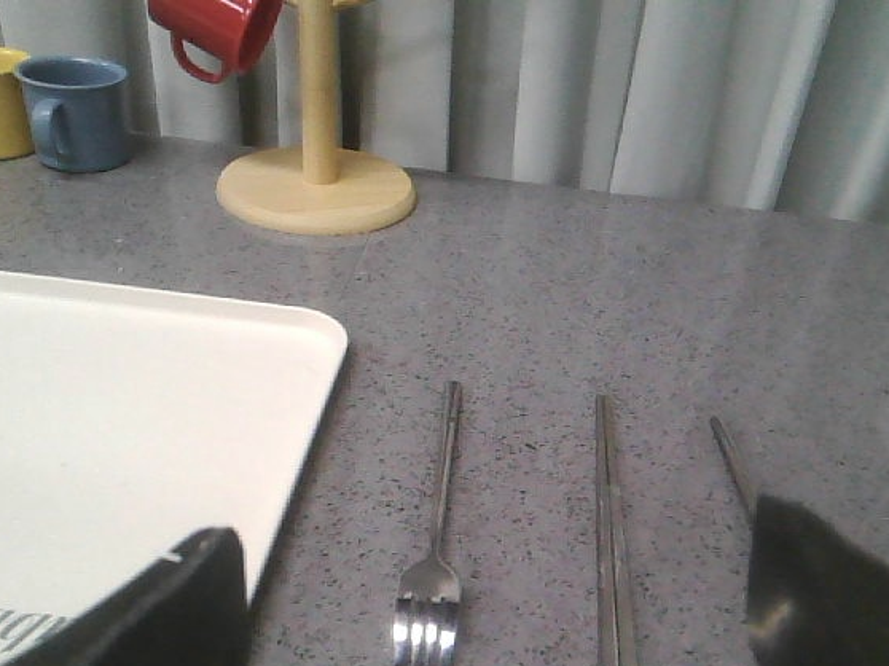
the slim silver utensil handle at (618,665) lateral side: right
the silver fork at (424,630) lateral side: left
axial distance tip to the slim silver utensil handle at (618,665): 14 cm
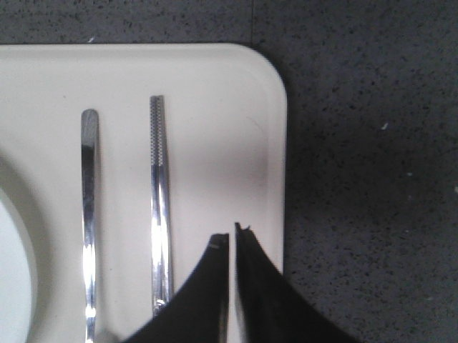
the slim silver utensil handle at (161,254) lateral side: left
axial distance tip to the slim silver utensil handle at (161,254): 8 cm
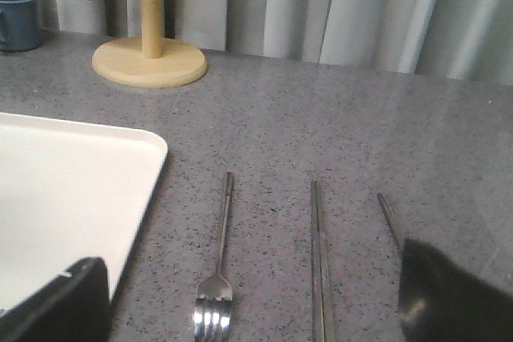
the silver fork at (214,292) lateral side: left
axial distance tip to the slim silver utensil handle at (228,177): 29 cm
